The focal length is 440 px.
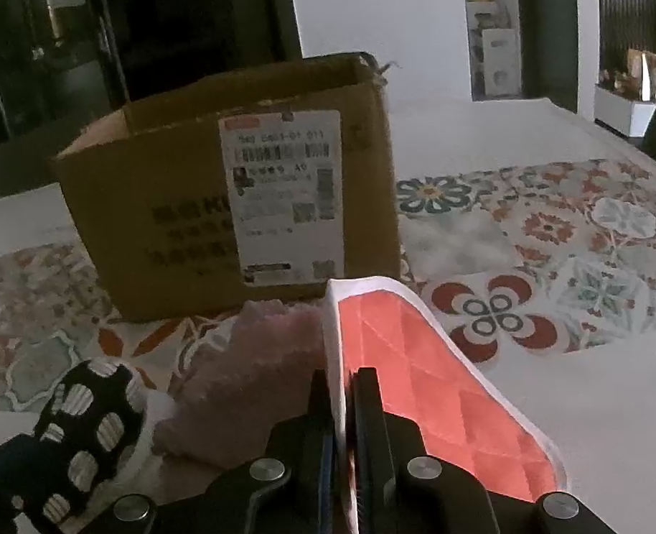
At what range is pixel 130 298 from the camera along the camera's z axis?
32.9 centimetres

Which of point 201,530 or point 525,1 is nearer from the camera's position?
point 201,530

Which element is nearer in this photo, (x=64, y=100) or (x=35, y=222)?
(x=35, y=222)

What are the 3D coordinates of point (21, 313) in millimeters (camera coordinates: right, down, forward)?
(-328, 50, 391)

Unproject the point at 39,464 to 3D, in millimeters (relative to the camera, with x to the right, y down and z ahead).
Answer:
(-116, 79, 137)

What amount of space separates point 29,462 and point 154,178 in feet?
0.63

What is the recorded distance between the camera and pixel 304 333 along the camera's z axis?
211 mm

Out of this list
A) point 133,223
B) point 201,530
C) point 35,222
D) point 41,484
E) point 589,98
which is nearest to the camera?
point 201,530

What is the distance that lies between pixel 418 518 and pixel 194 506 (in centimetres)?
4.1

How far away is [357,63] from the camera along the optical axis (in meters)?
0.35

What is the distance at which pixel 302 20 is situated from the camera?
134.4 cm

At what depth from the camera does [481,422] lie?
14.7cm

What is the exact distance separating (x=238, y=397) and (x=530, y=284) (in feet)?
0.77

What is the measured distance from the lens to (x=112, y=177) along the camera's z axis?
0.27m

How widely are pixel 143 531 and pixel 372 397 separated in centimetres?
6.2

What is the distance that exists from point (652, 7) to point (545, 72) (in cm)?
120.4

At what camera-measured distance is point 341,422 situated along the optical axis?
0.316 ft

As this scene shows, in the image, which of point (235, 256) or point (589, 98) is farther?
point (589, 98)

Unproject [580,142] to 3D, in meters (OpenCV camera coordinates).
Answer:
(0.350, -0.173, 0.526)

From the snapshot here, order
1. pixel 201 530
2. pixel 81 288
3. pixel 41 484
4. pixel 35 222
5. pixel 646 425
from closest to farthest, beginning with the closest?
pixel 201 530 < pixel 41 484 < pixel 646 425 < pixel 81 288 < pixel 35 222

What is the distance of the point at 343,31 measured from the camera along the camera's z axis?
1.37 metres

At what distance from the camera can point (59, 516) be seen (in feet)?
0.45

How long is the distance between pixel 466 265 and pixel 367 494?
290 millimetres
